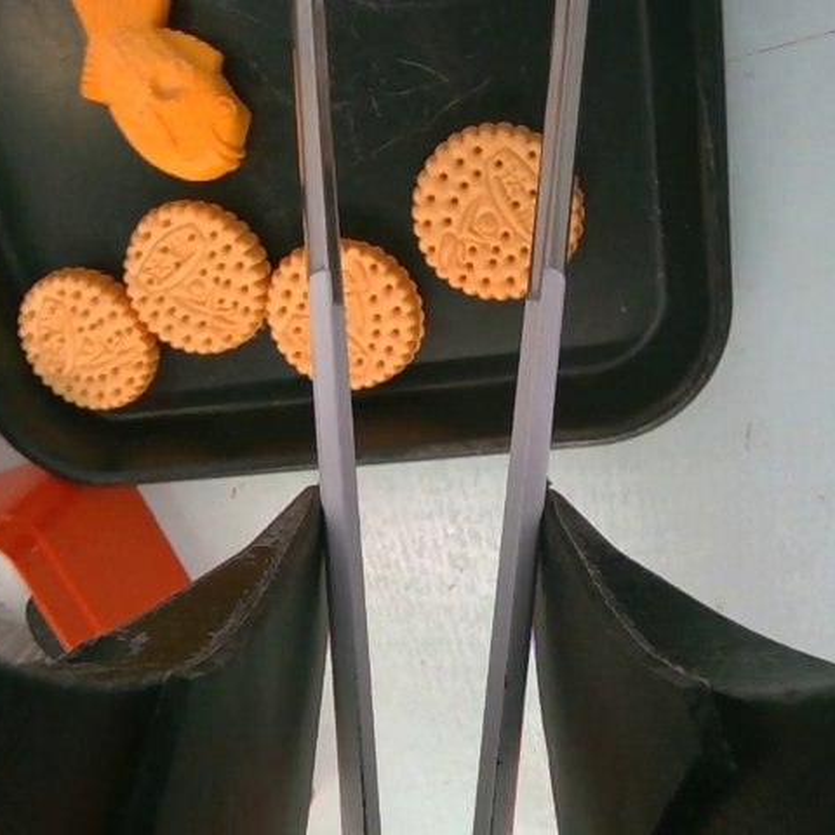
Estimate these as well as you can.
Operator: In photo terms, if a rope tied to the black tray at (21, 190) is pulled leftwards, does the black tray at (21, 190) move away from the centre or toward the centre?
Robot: away from the centre
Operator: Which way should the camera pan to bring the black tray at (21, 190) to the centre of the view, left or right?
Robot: left
